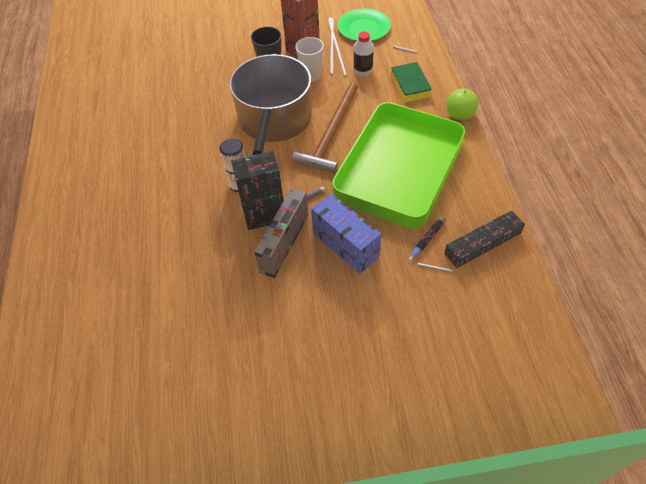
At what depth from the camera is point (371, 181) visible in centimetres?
137.1

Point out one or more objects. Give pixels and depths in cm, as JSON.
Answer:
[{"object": "box", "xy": [484, 239], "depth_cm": 122.5}, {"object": "plate", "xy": [364, 22], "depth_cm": 171.7}, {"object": "pot", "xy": [272, 90], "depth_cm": 156.2}, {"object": "cup", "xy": [311, 60], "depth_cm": 151.2}]

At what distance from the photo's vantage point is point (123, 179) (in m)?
1.406

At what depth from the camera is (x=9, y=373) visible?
3.709ft

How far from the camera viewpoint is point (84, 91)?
1594mm

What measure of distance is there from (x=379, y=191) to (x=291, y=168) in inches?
8.86

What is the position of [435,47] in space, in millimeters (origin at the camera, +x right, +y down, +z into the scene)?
(323, -560, 1648)

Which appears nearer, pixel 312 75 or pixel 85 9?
pixel 312 75

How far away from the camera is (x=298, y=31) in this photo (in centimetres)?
156.1

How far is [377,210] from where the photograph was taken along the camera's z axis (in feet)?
4.250

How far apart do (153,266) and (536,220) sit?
1475 millimetres

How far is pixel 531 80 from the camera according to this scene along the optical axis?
8.473ft

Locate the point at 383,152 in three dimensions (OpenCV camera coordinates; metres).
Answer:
(0.151, -0.221, 1.421)

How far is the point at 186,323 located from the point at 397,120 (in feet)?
2.431

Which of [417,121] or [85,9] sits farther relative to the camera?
[85,9]

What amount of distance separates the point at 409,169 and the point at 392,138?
0.111 metres

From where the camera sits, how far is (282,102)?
1534 mm

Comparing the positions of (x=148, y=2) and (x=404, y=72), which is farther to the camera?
(x=148, y=2)
